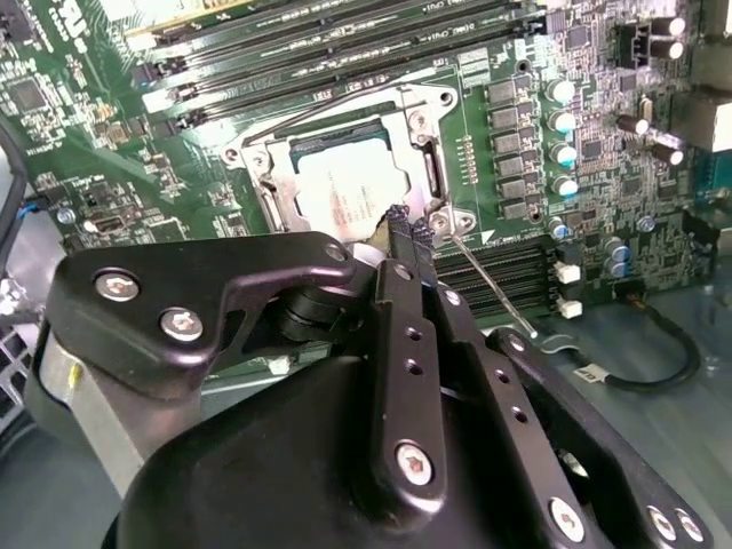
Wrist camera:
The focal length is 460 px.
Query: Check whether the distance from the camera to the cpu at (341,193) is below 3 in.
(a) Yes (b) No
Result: (b) No
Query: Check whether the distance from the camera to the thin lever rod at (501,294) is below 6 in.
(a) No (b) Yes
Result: (a) No
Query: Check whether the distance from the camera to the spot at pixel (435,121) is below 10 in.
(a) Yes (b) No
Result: (a) Yes
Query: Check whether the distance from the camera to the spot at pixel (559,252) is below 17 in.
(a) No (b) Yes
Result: (b) Yes
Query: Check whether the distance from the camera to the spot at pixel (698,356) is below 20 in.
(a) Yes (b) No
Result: (a) Yes
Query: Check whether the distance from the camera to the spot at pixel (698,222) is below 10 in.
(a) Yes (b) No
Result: (a) Yes
